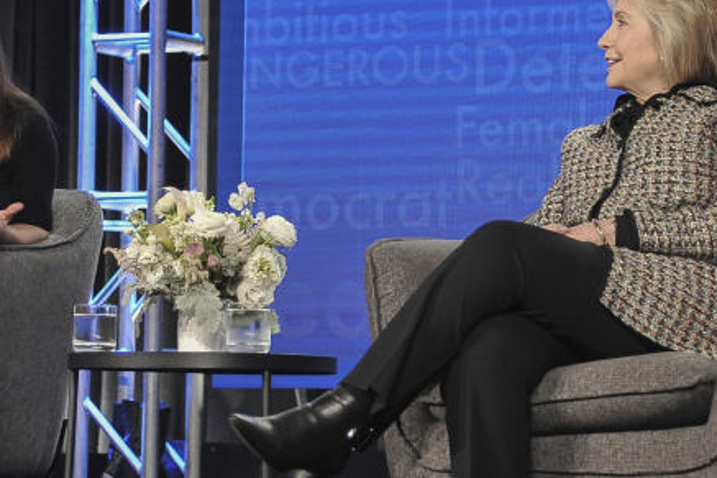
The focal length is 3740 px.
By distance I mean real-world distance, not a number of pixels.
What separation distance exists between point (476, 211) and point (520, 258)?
425cm

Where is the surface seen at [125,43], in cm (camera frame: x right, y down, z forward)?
(-63, -53, 1007)

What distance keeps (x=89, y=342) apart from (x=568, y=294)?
103cm

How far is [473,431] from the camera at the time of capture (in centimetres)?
535

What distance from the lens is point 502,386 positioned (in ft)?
17.7

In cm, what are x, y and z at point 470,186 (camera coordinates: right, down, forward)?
(29, -14, 987)

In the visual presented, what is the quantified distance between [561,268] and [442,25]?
4478 mm

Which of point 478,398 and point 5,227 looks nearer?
point 478,398

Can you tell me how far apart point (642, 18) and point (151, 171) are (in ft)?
11.4

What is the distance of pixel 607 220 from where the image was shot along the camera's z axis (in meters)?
5.98

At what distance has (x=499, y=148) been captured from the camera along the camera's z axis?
9.84m

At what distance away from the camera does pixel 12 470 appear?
6526 mm

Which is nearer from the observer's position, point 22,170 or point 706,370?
point 706,370

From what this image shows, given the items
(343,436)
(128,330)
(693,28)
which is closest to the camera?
(343,436)

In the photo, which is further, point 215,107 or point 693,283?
point 215,107

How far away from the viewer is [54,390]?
6.74 m

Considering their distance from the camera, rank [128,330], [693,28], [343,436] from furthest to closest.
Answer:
[128,330], [693,28], [343,436]

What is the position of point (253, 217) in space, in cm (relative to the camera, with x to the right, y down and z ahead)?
(-18, -4, 642)

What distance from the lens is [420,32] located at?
33.2 ft

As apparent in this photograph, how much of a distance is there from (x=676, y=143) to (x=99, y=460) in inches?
201

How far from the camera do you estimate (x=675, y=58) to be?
6287 millimetres

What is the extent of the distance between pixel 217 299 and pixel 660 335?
2.84 feet

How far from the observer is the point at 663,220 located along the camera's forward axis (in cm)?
589
